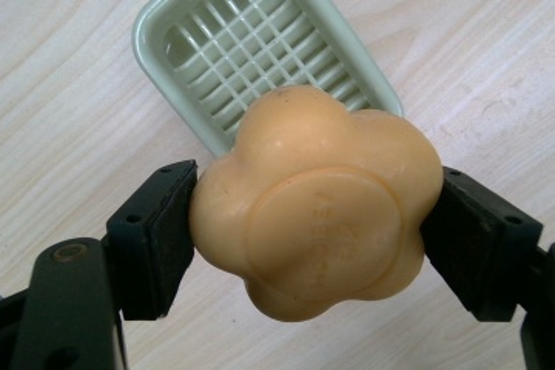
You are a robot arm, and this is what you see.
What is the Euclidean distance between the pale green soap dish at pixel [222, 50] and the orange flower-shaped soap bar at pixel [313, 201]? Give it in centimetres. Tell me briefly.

It comes to 12.1 centimetres.

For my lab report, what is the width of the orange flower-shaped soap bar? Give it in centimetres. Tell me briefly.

About 6.3 centimetres across.

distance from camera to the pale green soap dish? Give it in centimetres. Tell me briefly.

Estimated at 16.6 centimetres.

